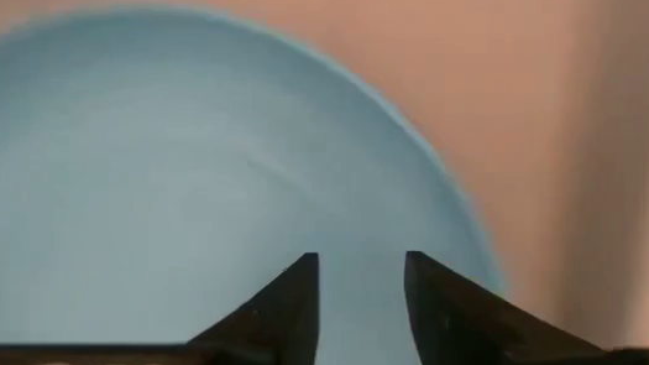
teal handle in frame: No
the point at (518, 309) range from camera (centimetres): 7.0
measured depth of the point at (298, 219) (centimetres): 15.7
the plate at (153, 186) depth value (centimetres): 16.5
